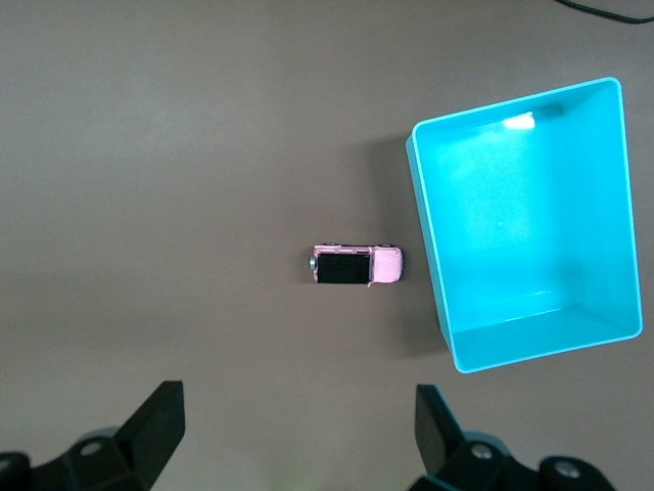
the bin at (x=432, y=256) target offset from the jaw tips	right 150 millimeters, then up 6 millimeters, then forward 357 millimeters
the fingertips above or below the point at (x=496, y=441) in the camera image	above
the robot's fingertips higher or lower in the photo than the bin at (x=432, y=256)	lower
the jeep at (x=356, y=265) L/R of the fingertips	right
